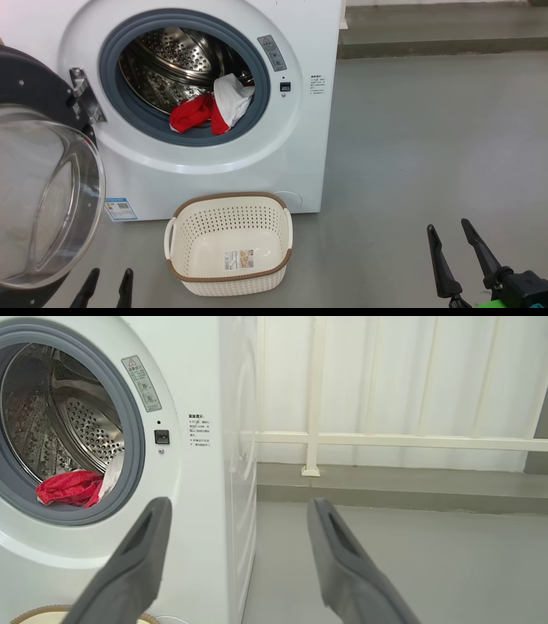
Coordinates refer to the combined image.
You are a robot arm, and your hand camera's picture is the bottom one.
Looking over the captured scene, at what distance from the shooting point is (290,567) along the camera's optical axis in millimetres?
985

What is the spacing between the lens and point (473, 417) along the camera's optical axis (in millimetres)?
1448

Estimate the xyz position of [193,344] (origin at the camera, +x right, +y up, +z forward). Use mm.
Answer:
(-104, 162, 434)

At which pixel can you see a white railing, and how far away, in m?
(410, 441), 1.421 m

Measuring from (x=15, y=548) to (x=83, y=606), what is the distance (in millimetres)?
679

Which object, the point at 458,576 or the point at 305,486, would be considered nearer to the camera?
the point at 458,576

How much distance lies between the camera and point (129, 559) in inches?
3.15

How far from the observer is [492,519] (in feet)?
4.275

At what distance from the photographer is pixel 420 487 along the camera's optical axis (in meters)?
1.381

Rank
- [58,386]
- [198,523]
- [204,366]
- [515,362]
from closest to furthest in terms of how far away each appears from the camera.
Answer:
[204,366] → [198,523] → [58,386] → [515,362]

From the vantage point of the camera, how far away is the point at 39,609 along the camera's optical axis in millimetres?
572

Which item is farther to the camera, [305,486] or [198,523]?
[305,486]

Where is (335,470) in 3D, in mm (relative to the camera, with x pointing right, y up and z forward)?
(266, 0, 1566)

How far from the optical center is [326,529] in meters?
0.096

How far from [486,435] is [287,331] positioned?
2.924 feet

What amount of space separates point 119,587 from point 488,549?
4.112 ft

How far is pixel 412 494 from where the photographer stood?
4.397 ft
